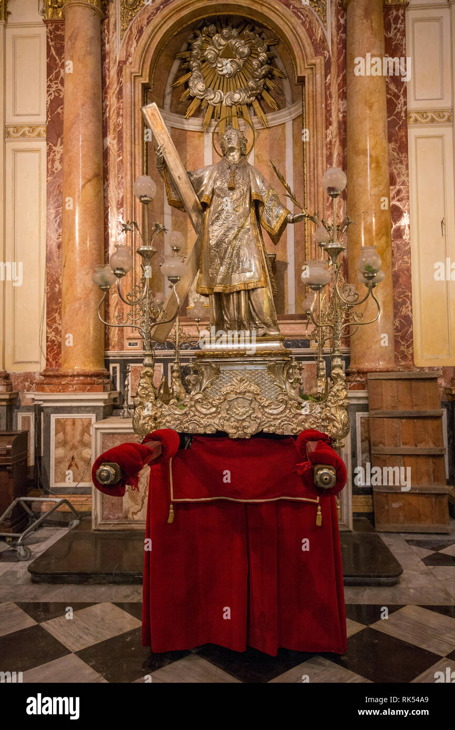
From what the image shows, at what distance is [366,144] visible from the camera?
4.59m

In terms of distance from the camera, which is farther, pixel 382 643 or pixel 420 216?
pixel 420 216

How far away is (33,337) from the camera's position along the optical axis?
5062 mm

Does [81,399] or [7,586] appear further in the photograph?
[81,399]

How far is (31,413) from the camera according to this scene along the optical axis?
4.95 m

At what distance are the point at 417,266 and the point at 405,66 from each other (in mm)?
2173

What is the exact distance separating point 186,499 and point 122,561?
1.34m

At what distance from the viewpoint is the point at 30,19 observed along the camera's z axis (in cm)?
512

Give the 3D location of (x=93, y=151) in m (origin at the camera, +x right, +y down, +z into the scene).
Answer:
(-1.40, -2.24, 4.79)

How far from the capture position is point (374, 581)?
2877 mm

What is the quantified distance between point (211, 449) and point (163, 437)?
1.01 feet

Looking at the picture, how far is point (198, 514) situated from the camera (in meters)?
2.19

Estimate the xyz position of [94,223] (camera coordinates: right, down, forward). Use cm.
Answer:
(-139, -148, 478)

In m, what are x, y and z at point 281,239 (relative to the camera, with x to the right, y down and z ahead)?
(0.65, -1.49, 5.41)

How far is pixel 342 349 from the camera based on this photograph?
4.78 m

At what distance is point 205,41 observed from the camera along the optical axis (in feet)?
17.6

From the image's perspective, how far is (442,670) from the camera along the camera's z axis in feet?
6.57

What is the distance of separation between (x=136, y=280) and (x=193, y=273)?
6.51 feet

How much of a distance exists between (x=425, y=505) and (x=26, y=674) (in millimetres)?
3203

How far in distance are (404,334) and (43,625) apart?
13.5ft

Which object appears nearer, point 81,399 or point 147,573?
point 147,573

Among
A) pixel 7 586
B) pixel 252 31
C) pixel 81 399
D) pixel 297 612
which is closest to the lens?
pixel 297 612

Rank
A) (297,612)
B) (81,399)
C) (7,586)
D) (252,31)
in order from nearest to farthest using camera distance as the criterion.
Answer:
(297,612), (7,586), (81,399), (252,31)
